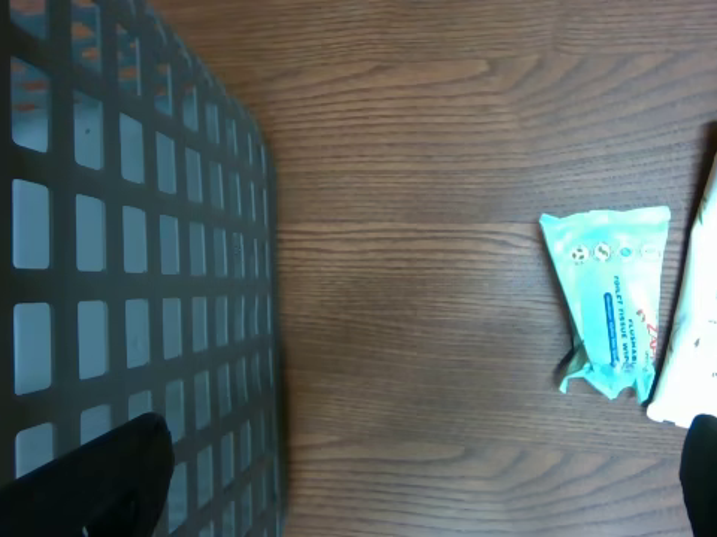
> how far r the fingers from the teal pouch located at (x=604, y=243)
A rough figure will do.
About 257 millimeters.
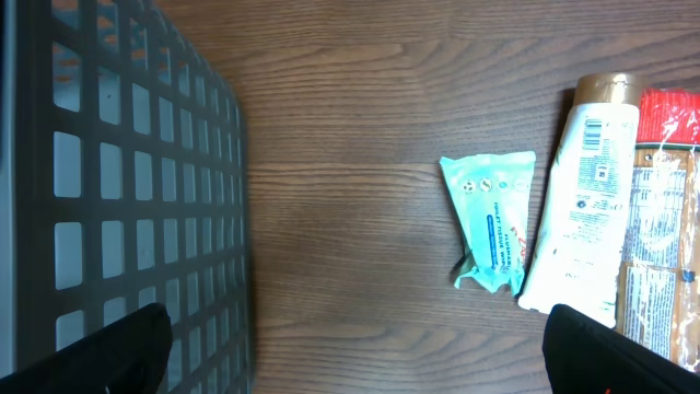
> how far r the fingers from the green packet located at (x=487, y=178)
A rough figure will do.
About 257 millimeters.
